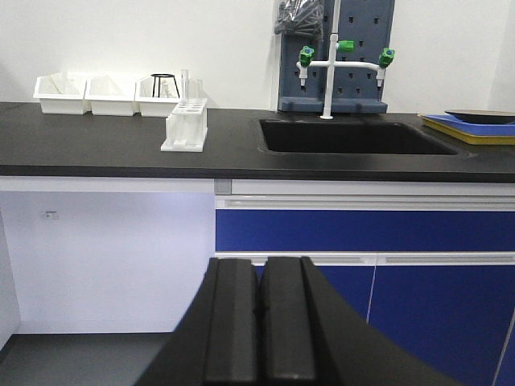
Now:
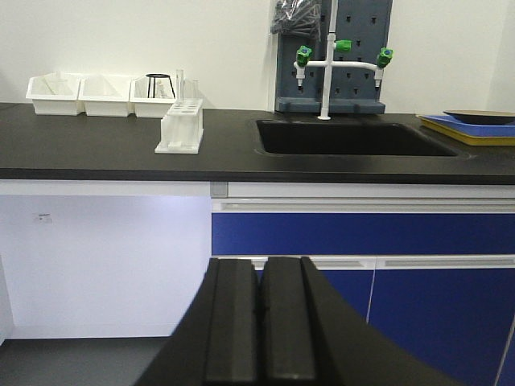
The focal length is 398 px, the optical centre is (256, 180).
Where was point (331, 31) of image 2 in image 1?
[333, 32]
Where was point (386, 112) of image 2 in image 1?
[388, 111]
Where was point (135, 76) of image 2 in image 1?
[140, 76]
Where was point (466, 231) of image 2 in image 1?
[466, 228]
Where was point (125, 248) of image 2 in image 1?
[130, 244]
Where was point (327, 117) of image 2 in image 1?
[330, 116]
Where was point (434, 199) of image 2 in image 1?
[434, 196]
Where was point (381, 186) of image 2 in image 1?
[383, 183]
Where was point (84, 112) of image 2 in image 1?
[90, 111]
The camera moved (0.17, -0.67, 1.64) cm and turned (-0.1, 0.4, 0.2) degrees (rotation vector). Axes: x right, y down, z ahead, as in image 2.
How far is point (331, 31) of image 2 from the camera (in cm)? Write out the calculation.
Same point in image 1: (333, 32)
Lens distortion: small
With the camera's turn undone = (333, 32) rotated by (0.1, -0.4, -0.2) degrees = (330, 31)
Parallax in x = 330 - 331 = -1 px, too small to triangulate
Estimated depth ≈ 130.9 cm
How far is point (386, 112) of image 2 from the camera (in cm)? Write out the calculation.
Same point in image 1: (388, 111)
Lens distortion: small
With the camera's turn undone = (388, 111) rotated by (0.1, -0.4, -0.2) degrees = (385, 110)
Parallax in y = 110 - 112 = -2 px, too small to triangulate
Estimated depth ≈ 158.4 cm
